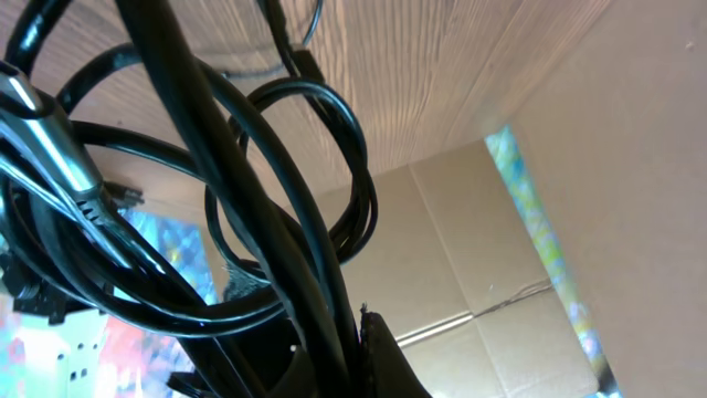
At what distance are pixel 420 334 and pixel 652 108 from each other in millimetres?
662

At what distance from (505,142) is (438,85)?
48.6 cm

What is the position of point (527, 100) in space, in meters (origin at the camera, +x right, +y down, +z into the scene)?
(0.374, -0.215, 0.772)

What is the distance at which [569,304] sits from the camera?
0.90m

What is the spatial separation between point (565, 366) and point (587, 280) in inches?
9.14

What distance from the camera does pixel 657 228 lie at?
560 mm

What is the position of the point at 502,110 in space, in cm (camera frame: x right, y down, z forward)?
(32.2, -19.5, 78.1)

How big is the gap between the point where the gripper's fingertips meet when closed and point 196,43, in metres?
0.31

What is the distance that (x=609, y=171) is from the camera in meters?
0.62

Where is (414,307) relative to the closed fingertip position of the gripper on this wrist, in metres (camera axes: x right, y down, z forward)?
(0.153, 0.240, 0.812)

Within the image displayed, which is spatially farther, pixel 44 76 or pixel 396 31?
pixel 396 31

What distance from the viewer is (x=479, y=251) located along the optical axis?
3.045 feet

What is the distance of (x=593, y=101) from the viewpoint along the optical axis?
59.4 cm

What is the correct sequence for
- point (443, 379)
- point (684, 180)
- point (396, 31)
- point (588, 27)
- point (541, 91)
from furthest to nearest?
point (443, 379) → point (541, 91) → point (588, 27) → point (684, 180) → point (396, 31)

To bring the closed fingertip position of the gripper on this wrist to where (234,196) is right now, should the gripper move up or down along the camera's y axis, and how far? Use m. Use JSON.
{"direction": "up", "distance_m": 0.034}

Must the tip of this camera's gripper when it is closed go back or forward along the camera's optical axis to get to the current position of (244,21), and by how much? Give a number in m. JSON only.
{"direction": "forward", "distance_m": 0.214}

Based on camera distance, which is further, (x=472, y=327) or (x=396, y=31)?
(x=472, y=327)

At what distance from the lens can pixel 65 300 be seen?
0.37 m

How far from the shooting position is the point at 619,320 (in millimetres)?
746

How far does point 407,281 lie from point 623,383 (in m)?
0.54

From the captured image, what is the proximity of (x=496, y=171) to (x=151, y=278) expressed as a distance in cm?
96.7

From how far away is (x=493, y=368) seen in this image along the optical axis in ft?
2.88

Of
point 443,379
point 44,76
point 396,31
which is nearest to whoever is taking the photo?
point 44,76

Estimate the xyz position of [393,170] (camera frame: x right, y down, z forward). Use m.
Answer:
(0.106, -0.078, 0.976)

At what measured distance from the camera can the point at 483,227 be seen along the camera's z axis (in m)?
0.94

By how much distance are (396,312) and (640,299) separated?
0.50 m

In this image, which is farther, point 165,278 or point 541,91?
point 541,91
